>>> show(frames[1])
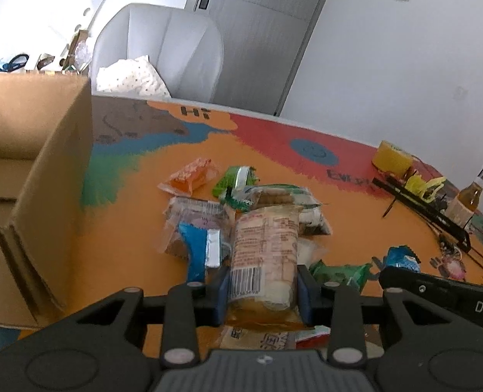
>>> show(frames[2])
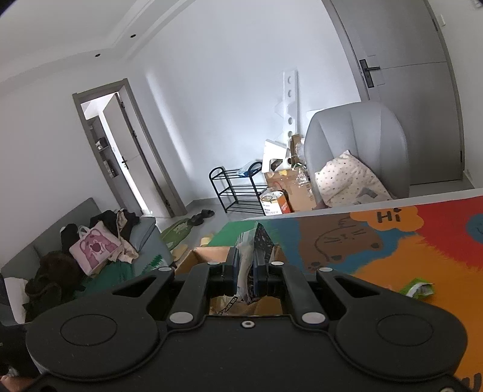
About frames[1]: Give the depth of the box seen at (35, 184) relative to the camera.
4.6 inches.
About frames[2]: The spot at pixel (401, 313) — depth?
2.0 inches.
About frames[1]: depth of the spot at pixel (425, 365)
1.8 inches.
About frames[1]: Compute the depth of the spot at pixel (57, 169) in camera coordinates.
6.1 inches.
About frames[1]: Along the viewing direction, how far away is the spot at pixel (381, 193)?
18.1 inches.
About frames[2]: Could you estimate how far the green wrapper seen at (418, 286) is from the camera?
8.4 inches.
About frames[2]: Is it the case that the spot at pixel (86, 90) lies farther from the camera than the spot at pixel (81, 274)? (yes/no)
Yes.
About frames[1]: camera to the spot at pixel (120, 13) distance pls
32.4 inches.
